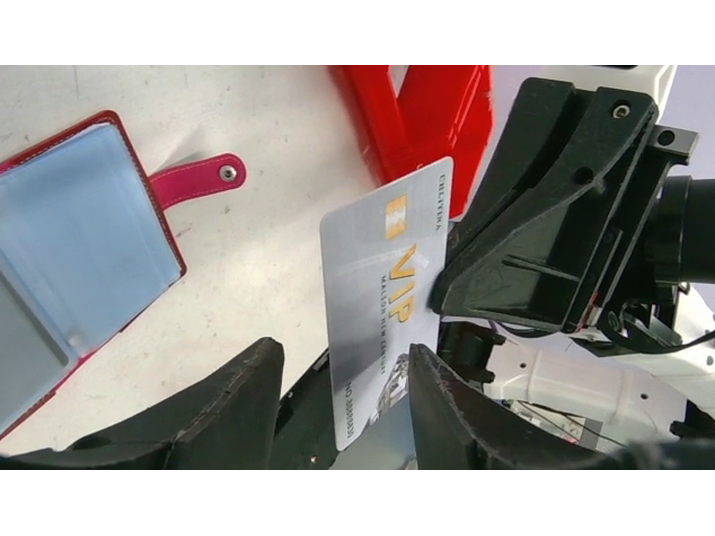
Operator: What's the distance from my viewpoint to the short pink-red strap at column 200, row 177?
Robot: about 0.286 meters
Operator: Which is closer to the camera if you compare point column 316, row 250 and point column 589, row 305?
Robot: point column 589, row 305
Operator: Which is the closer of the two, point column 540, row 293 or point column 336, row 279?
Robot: point column 336, row 279
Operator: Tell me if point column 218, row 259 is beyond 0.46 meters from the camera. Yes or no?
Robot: no
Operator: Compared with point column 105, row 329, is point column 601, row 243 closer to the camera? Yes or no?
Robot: yes
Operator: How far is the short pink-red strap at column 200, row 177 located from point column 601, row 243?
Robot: about 0.214 meters
